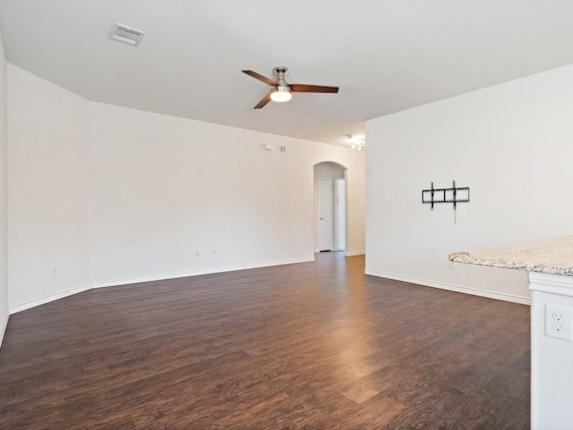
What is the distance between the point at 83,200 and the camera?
4693 millimetres

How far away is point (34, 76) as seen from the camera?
3.92m

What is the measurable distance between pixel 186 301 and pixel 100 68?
2.84 meters

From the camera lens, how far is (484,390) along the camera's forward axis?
2021 mm

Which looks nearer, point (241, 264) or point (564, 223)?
point (564, 223)

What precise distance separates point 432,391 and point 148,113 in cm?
524

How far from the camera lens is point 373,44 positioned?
3.16m

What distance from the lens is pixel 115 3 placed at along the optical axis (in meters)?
2.56

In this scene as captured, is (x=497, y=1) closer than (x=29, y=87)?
Yes

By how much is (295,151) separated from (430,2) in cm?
478

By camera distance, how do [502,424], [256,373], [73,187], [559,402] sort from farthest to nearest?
1. [73,187]
2. [256,373]
3. [502,424]
4. [559,402]

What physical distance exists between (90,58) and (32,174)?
1548mm

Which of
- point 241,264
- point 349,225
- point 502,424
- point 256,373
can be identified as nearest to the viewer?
point 502,424

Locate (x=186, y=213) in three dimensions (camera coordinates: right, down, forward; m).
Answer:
(-1.70, -0.02, 5.73)

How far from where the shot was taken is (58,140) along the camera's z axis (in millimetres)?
4310

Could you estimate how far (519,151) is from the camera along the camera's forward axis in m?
3.96

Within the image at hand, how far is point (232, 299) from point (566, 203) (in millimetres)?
3925

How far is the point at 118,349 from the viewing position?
8.74ft

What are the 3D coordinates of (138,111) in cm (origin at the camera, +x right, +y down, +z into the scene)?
(-230, -161, 522)

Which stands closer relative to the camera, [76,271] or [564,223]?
[564,223]

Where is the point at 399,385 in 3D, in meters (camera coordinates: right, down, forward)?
(0.70, 1.06, 2.08)

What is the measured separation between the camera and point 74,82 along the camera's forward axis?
13.5ft

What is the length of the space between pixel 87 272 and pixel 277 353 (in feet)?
11.6
